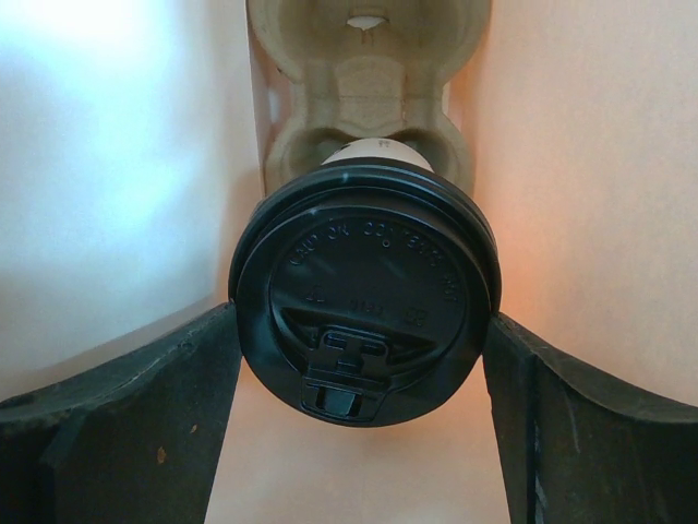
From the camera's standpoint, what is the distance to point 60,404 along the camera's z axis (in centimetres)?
7.4

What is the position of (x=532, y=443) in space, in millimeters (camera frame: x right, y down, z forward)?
(38, 38, 94)

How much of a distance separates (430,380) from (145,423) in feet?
0.257

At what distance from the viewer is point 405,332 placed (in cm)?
13.4

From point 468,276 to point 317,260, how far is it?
41 mm

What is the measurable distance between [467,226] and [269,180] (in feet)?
0.477

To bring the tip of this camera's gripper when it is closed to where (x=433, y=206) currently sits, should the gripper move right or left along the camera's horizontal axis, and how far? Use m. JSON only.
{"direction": "right", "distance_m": 0.019}

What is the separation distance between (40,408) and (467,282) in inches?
3.75

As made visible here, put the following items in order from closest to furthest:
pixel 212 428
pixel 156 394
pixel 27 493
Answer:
pixel 27 493
pixel 156 394
pixel 212 428

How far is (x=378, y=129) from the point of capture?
0.236 m

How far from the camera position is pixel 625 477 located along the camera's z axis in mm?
58

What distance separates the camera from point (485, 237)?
126 mm

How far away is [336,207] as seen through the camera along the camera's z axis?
121 millimetres

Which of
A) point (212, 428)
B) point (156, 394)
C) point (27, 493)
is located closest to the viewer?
point (27, 493)

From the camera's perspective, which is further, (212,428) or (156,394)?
(212,428)

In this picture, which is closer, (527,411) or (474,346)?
(527,411)

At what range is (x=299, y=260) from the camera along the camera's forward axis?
0.423 feet

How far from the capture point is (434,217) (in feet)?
0.401

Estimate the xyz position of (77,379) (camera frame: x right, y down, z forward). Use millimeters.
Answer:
(-52, 22, 93)

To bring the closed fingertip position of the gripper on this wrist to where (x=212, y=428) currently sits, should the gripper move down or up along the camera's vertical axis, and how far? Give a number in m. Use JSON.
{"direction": "down", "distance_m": 0.026}

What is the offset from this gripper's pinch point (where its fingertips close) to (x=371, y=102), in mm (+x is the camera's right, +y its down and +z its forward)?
(7, -97, 83)

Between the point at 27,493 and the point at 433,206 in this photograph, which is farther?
the point at 433,206

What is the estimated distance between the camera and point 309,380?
14.0cm

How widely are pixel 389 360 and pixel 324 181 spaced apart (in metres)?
0.055

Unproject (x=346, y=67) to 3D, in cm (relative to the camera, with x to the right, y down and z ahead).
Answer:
(-0.1, -9.5, 22.7)

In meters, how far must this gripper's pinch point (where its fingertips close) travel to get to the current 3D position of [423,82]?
0.135

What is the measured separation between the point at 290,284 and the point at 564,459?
8.1 centimetres
